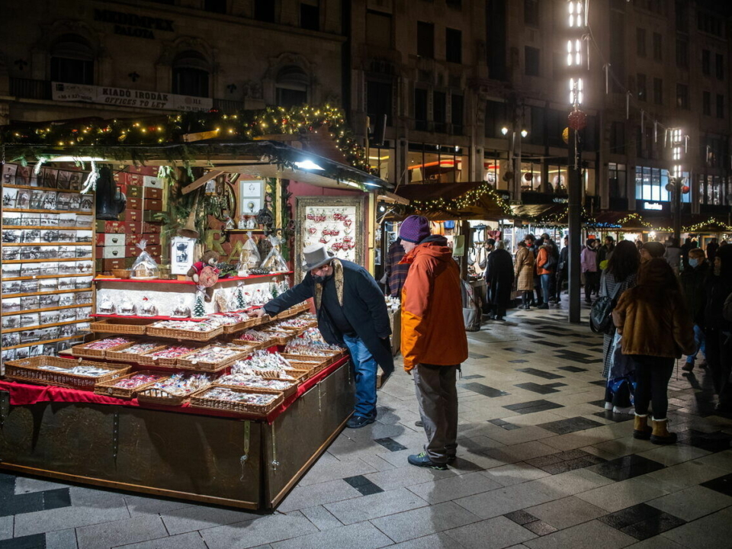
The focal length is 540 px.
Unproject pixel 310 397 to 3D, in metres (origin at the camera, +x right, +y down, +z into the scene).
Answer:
(-0.46, 1.03, 4.54)

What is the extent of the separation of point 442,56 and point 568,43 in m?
17.1

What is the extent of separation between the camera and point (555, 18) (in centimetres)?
3117

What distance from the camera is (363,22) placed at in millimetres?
24672

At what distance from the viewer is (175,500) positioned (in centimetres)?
385

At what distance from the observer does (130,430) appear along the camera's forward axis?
3.98 m

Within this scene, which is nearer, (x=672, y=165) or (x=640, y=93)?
(x=672, y=165)

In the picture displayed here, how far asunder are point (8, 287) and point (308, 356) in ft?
9.23

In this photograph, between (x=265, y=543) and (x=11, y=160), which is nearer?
(x=265, y=543)

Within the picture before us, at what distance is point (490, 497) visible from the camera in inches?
155

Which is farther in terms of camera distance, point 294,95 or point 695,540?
point 294,95

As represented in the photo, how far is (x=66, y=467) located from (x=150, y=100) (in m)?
18.3

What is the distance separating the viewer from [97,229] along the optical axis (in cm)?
591

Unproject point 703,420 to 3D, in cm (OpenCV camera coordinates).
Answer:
(359, 156, 579)

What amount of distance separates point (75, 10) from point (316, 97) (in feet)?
30.5

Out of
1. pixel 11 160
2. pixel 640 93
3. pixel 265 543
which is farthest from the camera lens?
pixel 640 93

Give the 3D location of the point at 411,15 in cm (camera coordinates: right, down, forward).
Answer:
(224, -1278, 2684)

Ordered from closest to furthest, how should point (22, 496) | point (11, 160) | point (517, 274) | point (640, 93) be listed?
point (22, 496), point (11, 160), point (517, 274), point (640, 93)

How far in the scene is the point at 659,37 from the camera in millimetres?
36781

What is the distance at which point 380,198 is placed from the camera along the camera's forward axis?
9.64m

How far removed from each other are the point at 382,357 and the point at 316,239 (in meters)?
3.39

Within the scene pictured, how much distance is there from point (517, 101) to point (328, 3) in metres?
11.8

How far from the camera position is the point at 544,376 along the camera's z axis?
7.73m
